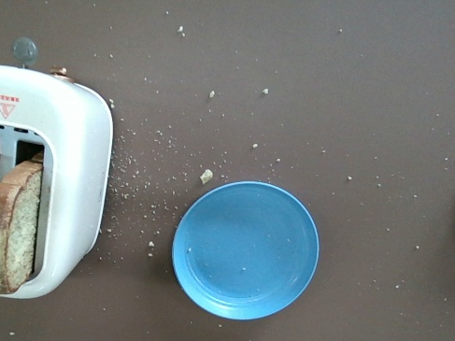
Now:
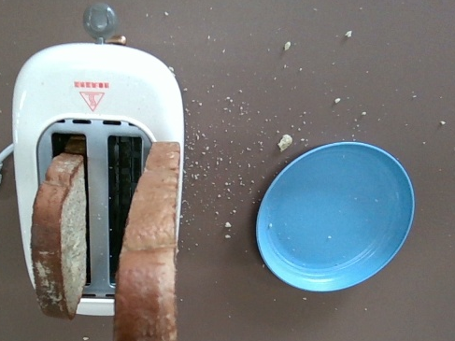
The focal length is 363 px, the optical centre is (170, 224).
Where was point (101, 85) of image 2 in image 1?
[13, 99]
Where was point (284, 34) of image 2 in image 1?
[210, 84]
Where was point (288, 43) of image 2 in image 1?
[212, 92]
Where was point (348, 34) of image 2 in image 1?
[265, 91]
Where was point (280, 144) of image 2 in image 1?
[202, 177]
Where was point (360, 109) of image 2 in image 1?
[275, 156]
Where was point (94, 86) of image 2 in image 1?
[7, 99]
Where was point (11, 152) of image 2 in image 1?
out of view
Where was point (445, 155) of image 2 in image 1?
[352, 208]
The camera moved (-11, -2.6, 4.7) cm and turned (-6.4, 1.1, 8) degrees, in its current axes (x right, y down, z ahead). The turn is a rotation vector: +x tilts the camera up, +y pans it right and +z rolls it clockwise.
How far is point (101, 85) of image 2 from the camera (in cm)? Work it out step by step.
Match in image 1: (13, 99)
Lens distortion: small
Without the rotation = (13, 99) rotated by (6.4, -1.1, -8) degrees = (-22, 76)
Parallax in x = -22 - 101 = -123 px
Pixels from centre = -22 - 170 = -192 px
Depth = (focal length × move right - pixels from centre × move ahead) / parallax = (363 × (-11) - (-192) × 4.7) / (-123) = (-3993 - (-902.4)) / (-123) = -3090.6 / (-123) = 25.1 cm
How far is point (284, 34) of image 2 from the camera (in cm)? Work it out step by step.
Match in image 1: (210, 84)
Lens distortion: small
Without the rotation = (210, 84) rotated by (6.4, -1.1, -8) degrees = (181, 31)
Parallax in x = 181 - 284 = -103 px
Pixels from centre = 181 - 170 = 11 px
Depth = (focal length × move right - pixels from centre × move ahead) / parallax = (363 × (-11) - 11 × 4.7) / (-103) = (-3993 - 51.7) / (-103) = -4044.7 / (-103) = 39.3 cm
